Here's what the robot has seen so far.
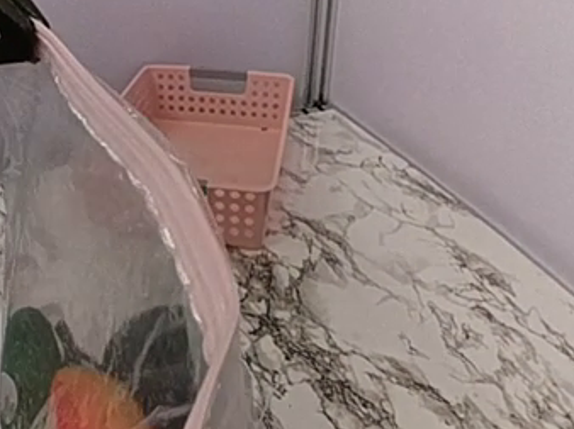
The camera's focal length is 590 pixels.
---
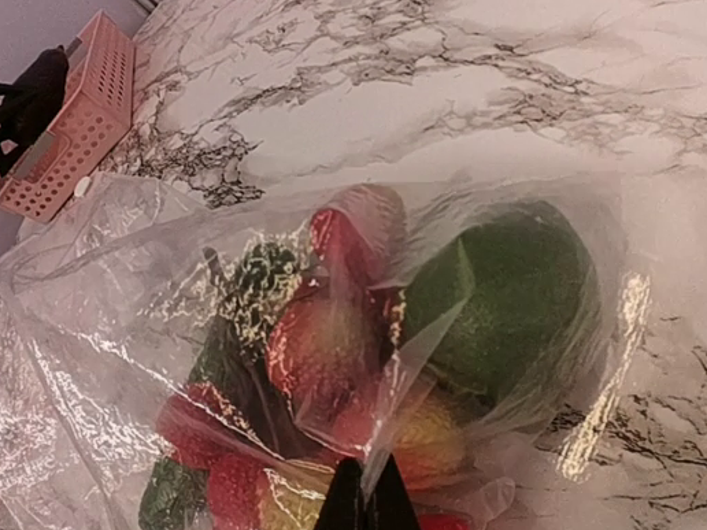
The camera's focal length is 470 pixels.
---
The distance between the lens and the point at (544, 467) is 15.7 cm.
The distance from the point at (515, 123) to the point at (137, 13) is 83.3 cm.
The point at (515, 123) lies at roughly 22.3 cm from the camera.
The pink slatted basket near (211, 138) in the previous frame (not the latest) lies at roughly 78.3 cm from the camera.
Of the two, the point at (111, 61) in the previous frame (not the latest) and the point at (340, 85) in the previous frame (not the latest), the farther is the point at (340, 85) in the previous frame (not the latest).
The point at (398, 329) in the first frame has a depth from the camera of 52.9 cm.
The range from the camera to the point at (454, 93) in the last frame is 25.2 cm.
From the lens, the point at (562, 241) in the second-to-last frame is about 61.6 cm away.
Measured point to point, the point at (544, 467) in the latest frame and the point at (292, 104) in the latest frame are 28.4 cm apart.
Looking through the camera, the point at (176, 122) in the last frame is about 42.5 cm away.
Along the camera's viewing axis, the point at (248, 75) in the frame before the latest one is 78.1 cm out.
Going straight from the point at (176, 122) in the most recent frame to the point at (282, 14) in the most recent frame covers 14.8 cm.
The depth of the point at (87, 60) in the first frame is 73.8 cm.
